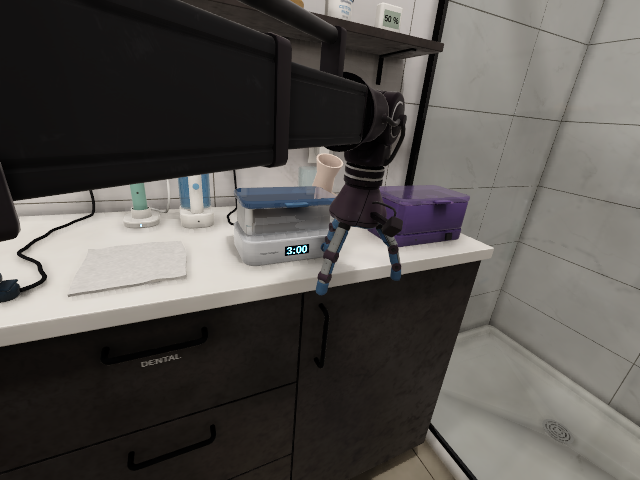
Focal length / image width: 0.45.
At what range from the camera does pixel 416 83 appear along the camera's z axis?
100.2 centimetres

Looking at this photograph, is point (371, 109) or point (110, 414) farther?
point (110, 414)

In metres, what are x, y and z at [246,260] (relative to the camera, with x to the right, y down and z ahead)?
(-0.136, 0.038, 0.560)

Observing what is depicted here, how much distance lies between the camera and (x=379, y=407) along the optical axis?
84.5 centimetres

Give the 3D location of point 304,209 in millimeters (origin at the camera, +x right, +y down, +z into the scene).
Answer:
(-30, -59, 584)

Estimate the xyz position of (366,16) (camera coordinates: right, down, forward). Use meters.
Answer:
(0.131, -0.632, 0.854)

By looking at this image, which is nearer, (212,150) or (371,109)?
(212,150)

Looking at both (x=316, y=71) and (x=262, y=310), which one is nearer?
(x=316, y=71)

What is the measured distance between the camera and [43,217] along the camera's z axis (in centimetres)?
70.3

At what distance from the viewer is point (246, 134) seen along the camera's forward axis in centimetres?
17.9

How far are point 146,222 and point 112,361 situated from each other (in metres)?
0.346

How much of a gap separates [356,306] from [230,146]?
1.757ft

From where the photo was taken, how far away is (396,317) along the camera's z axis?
724 millimetres

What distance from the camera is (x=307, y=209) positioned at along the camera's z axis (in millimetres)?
587

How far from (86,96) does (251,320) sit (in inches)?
19.13

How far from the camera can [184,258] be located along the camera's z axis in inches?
22.05

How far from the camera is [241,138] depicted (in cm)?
17.6

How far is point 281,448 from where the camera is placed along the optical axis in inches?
28.72

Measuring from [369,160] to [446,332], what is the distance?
0.631 metres

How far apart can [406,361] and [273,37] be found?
0.820 meters

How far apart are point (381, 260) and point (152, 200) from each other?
0.617 metres

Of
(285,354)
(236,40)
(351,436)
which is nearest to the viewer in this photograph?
(236,40)

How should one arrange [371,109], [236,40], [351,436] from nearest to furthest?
[236,40] → [371,109] → [351,436]
